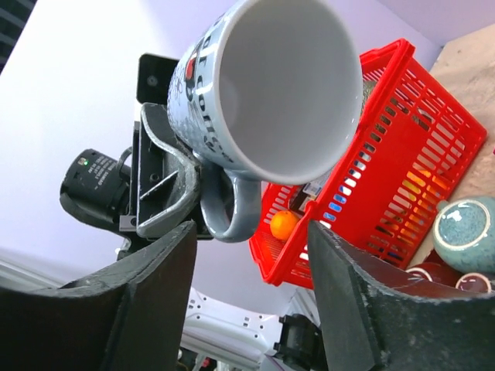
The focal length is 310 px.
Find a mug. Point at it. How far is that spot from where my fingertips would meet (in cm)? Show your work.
Where the fingertips would meet: at (250, 226), depth: about 14.9 cm
Mug: at (264, 104), depth: about 13.9 cm
Forward = object depth - fingertip depth = 13.9 - 14.9 = -1.0 cm
Right of the fingertips: about 0.6 cm
Down from the fingertips: about -5.7 cm
Total distance = sqrt(forward^2 + right^2 + down^2) = sqrt((-1.0)^2 + 0.6^2 + (-5.7)^2) = 5.8 cm
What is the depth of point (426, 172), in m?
0.521
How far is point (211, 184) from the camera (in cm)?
15.1
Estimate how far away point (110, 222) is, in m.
0.292
